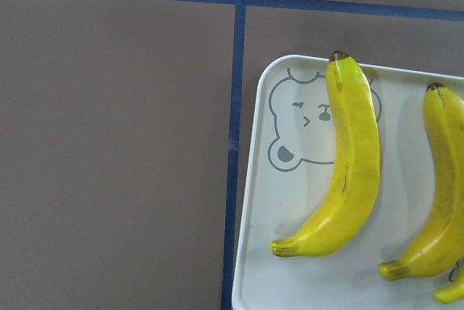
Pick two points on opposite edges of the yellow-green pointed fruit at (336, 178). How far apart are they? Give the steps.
True span: about 16.5 cm
Edges: (311, 255), (368, 82)
Apparent span = sqrt((368 - 311)^2 + (255 - 82)^2) = 182 px
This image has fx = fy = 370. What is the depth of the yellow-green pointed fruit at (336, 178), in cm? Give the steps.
Distance from the camera = focal length * true span / apparent span = 370 * 16.5 / 182 = 33.5 cm
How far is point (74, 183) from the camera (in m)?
0.342
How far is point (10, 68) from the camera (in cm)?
33.0
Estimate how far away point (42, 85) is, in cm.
33.4
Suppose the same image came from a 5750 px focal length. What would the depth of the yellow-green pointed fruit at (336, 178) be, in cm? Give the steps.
Distance from the camera = focal length * true span / apparent span = 5750 * 16.5 / 182 = 521.3 cm
